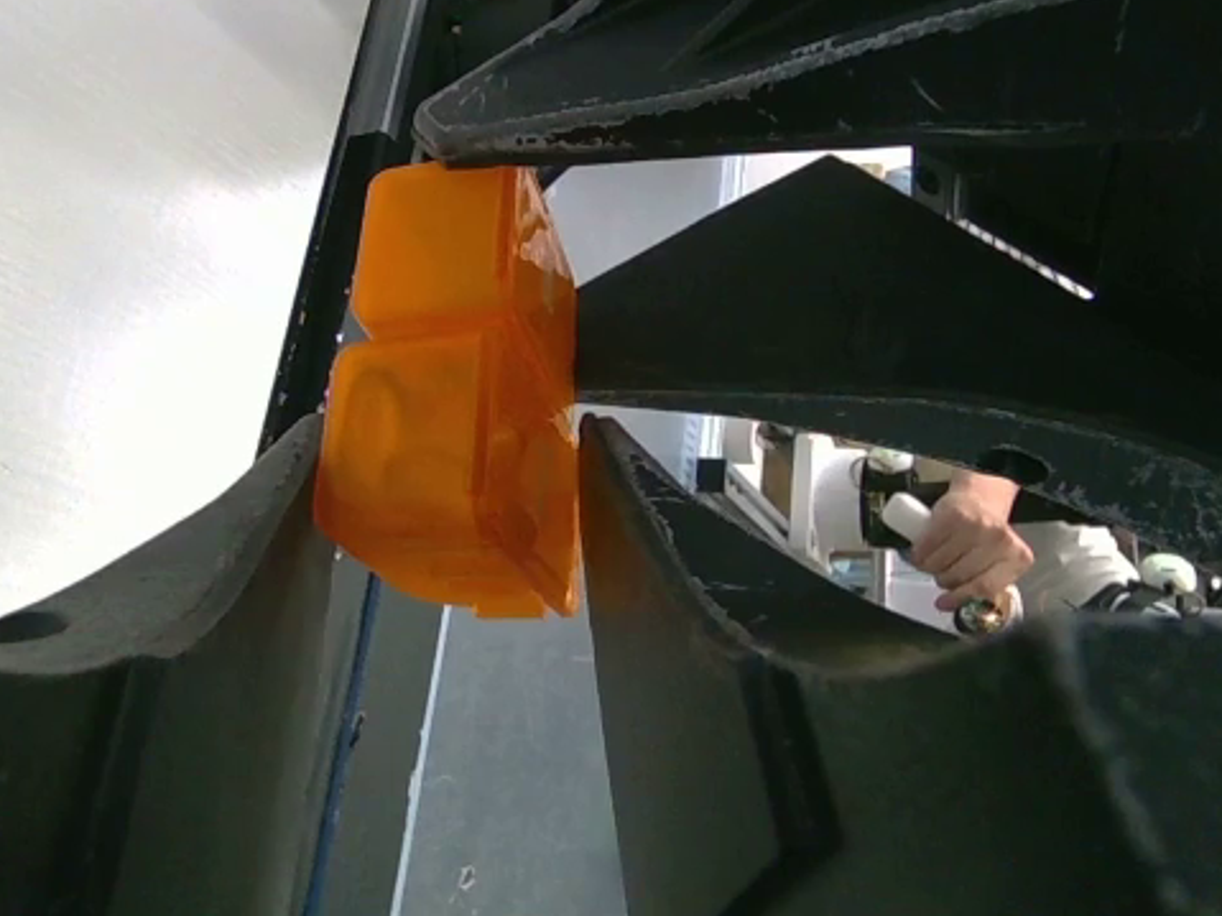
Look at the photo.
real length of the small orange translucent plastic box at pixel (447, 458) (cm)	5.9
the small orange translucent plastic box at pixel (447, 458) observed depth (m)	0.120
